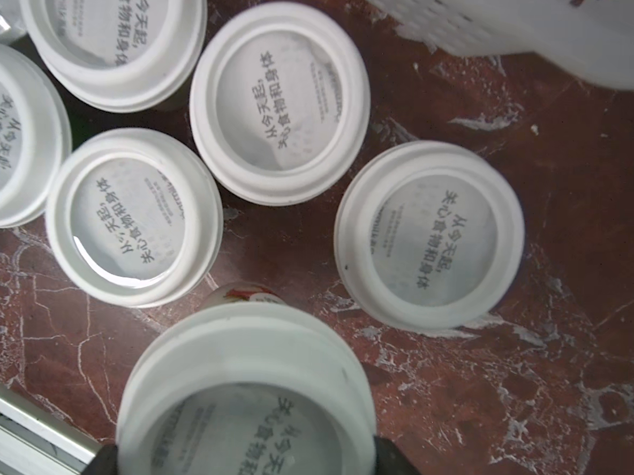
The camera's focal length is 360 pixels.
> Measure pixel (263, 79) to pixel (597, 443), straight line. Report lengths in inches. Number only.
11.3
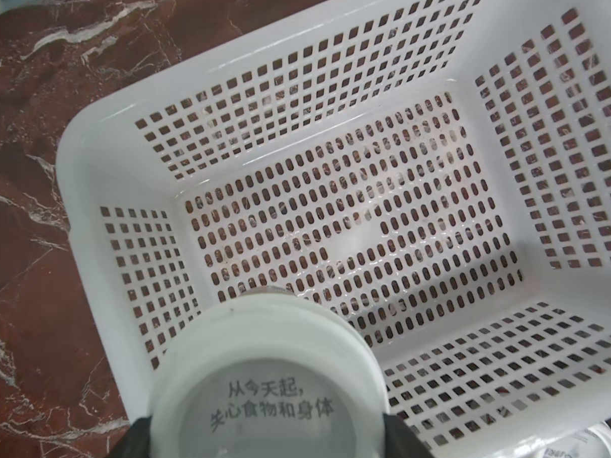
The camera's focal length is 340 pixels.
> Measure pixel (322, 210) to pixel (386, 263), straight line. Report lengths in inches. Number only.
2.8
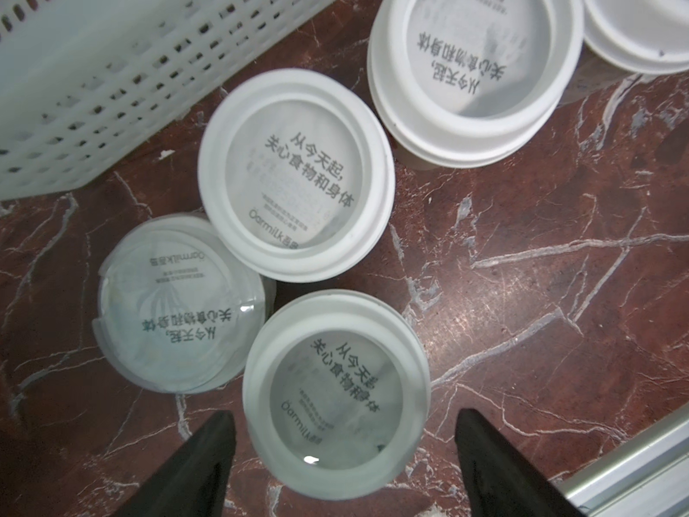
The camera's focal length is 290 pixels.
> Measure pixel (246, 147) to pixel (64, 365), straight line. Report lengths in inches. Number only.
7.6
